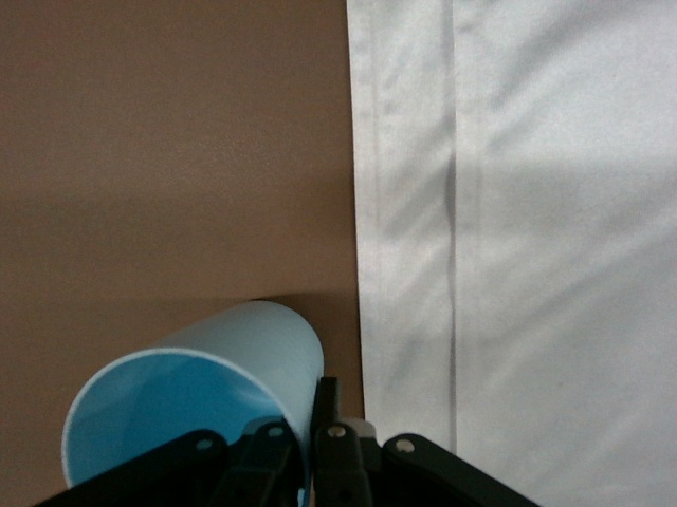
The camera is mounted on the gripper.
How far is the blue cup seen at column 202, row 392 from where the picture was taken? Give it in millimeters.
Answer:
That's 189 mm.
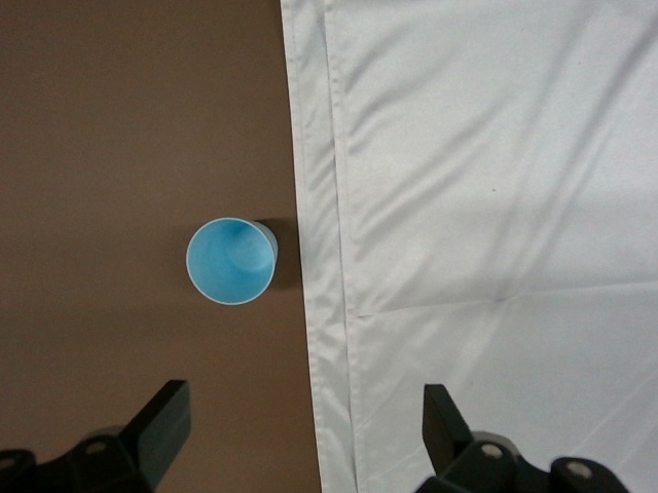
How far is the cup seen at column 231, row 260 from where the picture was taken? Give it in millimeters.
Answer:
That's 422 mm.
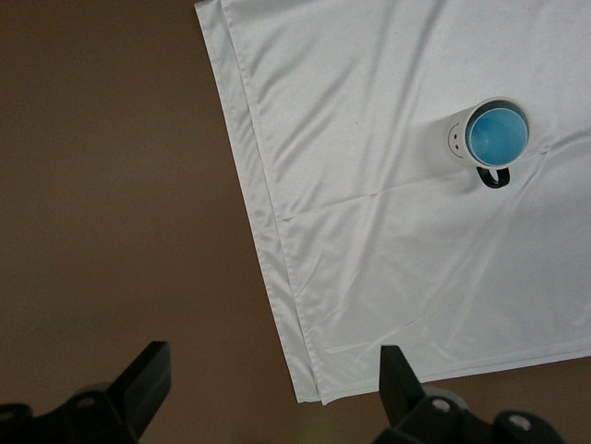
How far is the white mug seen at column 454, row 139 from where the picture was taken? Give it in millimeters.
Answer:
That's 509 mm.
